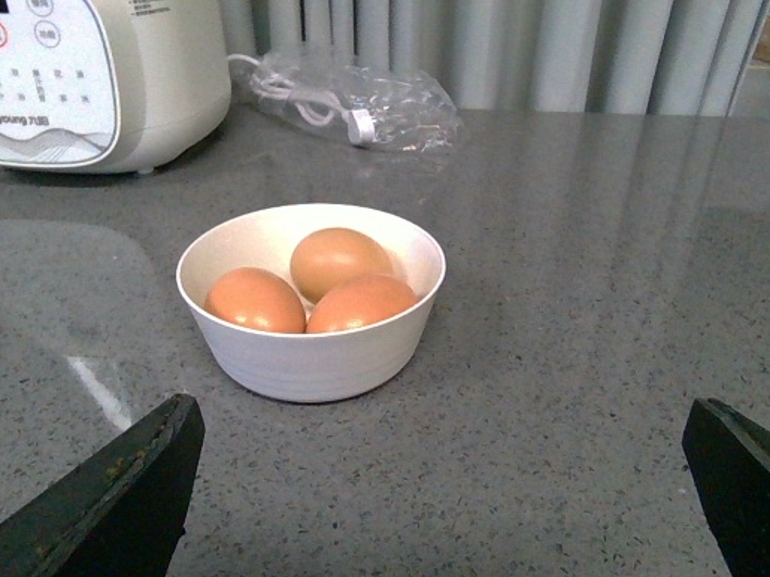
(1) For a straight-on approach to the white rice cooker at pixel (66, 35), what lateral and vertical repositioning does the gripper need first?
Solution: 8.5 inches left and 0.6 inches up
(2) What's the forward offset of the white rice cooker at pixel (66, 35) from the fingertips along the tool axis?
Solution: 13.1 inches
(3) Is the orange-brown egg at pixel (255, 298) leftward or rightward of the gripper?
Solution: left
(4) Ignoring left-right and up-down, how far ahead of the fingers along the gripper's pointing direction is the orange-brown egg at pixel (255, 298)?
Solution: 5.3 inches
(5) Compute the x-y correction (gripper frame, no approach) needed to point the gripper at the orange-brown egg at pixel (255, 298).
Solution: 2.4 inches left and 2.4 inches down
